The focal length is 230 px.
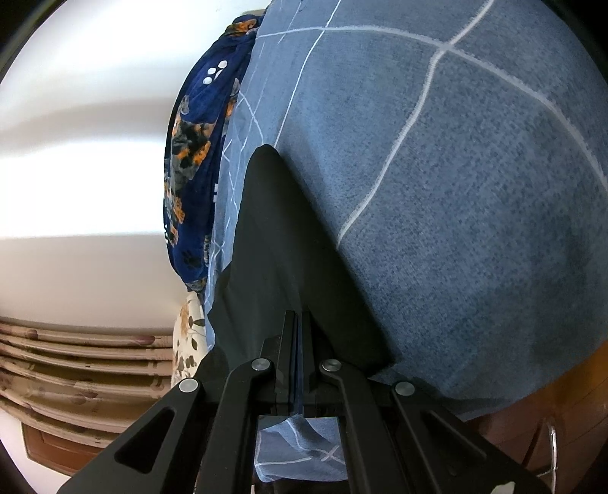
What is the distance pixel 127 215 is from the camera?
64.5cm

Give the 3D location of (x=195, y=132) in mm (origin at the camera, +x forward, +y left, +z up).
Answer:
(414, 233, 270)

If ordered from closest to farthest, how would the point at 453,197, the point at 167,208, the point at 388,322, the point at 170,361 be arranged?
the point at 453,197, the point at 388,322, the point at 167,208, the point at 170,361

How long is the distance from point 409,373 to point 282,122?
0.190 meters

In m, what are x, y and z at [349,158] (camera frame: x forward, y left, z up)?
(0.097, -0.021, 0.044)

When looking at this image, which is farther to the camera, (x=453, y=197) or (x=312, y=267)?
(x=312, y=267)

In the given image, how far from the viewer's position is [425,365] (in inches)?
2.47

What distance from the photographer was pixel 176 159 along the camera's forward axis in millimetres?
452

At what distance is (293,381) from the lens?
0.226 ft

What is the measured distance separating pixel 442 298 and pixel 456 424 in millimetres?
39

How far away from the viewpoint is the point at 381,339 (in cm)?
8.1

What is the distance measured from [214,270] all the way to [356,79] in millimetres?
518

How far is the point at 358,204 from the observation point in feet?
0.305

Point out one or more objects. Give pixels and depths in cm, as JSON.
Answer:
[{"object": "blanket", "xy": [198, 151], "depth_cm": 43.8}]

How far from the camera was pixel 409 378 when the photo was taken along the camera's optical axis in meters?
0.068

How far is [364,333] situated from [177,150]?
0.545 metres

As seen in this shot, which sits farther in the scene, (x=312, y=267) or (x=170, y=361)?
(x=170, y=361)

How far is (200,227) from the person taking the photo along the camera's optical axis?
21.77 inches
